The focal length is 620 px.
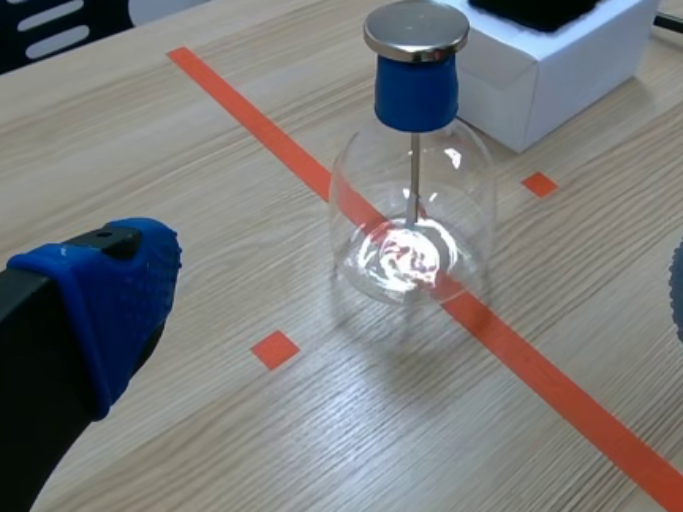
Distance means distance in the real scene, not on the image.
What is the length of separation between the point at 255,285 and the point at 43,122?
25.2cm

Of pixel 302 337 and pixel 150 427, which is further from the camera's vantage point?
pixel 302 337

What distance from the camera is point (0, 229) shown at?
419 millimetres

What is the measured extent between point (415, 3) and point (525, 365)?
193 mm

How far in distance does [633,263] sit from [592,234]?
0.03 meters

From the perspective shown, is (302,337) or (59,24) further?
(59,24)

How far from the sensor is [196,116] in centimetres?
49.6

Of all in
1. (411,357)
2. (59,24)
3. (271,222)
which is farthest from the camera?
(59,24)

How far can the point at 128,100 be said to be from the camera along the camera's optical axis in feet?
1.69

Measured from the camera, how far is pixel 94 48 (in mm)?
572

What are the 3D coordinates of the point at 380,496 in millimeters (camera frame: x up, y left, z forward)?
(-112, -18, 289)

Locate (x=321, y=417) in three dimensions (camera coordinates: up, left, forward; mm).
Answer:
(-82, 10, 317)

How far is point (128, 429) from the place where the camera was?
318 mm

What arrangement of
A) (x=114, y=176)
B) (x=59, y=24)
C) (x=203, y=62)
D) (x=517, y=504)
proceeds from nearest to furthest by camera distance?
(x=517, y=504) → (x=114, y=176) → (x=203, y=62) → (x=59, y=24)

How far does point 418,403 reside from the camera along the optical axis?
1.050 feet

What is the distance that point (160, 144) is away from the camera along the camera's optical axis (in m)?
0.47

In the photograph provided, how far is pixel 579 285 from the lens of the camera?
36.6 centimetres

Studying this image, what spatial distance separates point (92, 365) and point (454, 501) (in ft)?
0.76

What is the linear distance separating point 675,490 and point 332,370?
176 mm

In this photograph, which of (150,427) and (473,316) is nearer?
(150,427)

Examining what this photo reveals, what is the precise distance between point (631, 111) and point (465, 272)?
0.25 metres

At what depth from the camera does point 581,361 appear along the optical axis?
0.33 metres

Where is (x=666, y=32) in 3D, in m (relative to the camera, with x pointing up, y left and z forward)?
(0.206, -0.299, 0.554)
